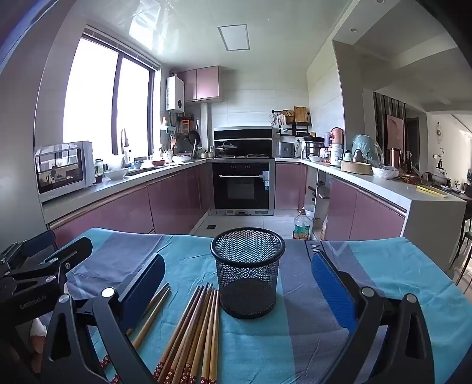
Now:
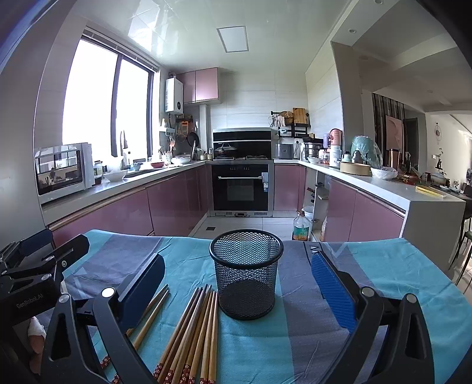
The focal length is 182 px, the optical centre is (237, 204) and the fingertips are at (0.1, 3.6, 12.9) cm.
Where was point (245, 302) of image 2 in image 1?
[246, 301]
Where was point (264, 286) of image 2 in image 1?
[265, 285]
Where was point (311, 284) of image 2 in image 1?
[311, 283]
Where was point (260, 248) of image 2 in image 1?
[261, 247]
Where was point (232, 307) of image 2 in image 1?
[233, 305]
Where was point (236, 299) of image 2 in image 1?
[237, 298]
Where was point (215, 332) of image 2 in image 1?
[216, 331]
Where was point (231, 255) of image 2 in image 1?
[232, 254]
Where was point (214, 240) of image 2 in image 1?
[215, 239]
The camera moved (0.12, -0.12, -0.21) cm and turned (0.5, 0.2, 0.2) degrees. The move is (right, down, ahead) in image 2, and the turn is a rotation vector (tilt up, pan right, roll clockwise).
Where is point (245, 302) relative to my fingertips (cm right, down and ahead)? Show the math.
In image 1: (246, 301)
Lens distortion: too large to triangulate
Depth by eye ≈ 19.9 cm
Right of the camera ≈ 1.0 cm
Down from the camera ≈ 12.1 cm
Offset = (right, down, depth) - fingertips = (1.0, 12.1, 19.9) - (0.1, 3.6, 12.9) = (0.9, 8.5, 7.0) cm
If I closed now, would that point be between the fingertips? no
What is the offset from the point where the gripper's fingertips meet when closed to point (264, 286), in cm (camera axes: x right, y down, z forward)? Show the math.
In image 1: (265, 285)
Lens distortion: small
Without the rotation = (265, 285) rotated by (-0.5, -0.2, -0.2) degrees = (265, 287)
Disparity in x = 265 - 264 = 1 px, too small to triangulate
Depth by eye ≈ 19.7 cm
Right of the camera ≈ 3.1 cm
Down from the camera ≈ 9.7 cm
Offset = (right, down, depth) - fingertips = (3.1, 9.7, 19.7) - (0.1, 3.6, 12.9) = (3.0, 6.1, 6.8) cm
If I closed now, would that point be between the fingertips? no
